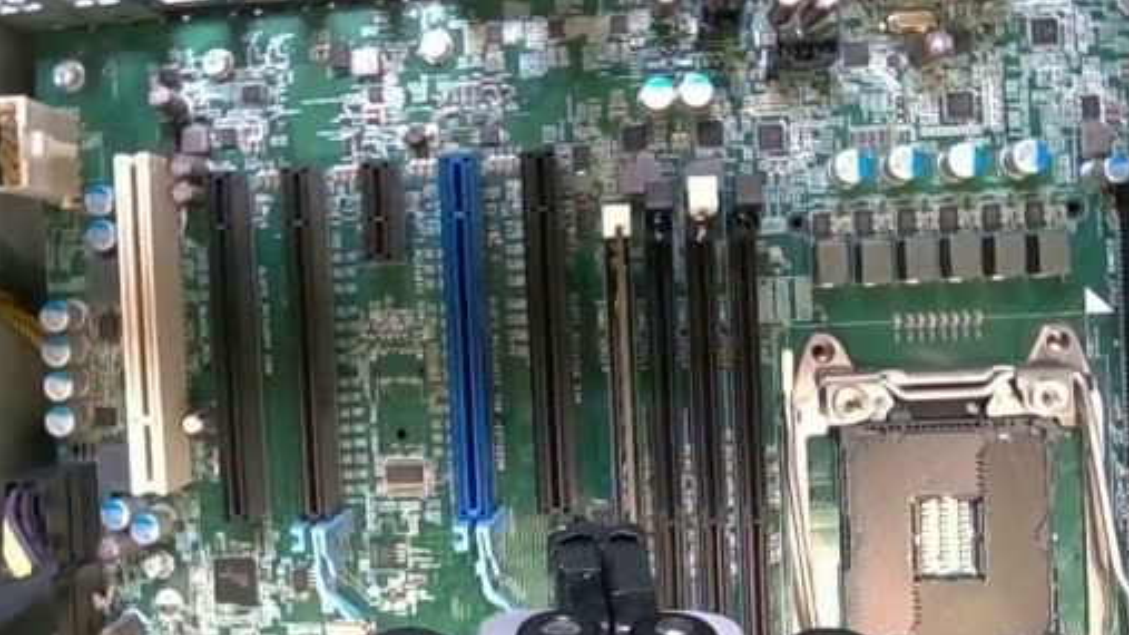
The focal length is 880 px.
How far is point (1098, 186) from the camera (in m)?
0.210
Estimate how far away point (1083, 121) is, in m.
0.210
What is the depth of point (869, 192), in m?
0.215
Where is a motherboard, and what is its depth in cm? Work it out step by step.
Position in the image: (428, 284)
Edges: (49, 286), (1122, 288)
Size in pixels = √((1122 - 49)² + (288 - 286)²) = 1073 px
True size ≈ 27.4 cm
Distance from the camera = focal length · true size / size in pixels = 880 · 27.4 / 1073 = 22.5 cm
